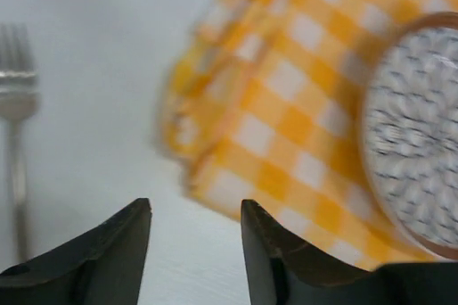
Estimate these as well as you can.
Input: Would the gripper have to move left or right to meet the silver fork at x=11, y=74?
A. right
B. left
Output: B
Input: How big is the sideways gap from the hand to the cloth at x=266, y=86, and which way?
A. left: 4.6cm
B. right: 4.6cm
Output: B
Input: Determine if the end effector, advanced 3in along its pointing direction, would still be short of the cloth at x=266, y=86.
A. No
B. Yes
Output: B
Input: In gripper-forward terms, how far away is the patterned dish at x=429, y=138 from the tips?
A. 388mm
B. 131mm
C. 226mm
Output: B
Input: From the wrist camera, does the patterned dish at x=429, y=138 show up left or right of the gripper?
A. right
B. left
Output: A
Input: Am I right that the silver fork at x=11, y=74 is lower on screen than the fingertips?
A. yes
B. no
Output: B
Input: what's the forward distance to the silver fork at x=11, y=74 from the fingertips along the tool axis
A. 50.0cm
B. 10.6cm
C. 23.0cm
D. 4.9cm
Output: B
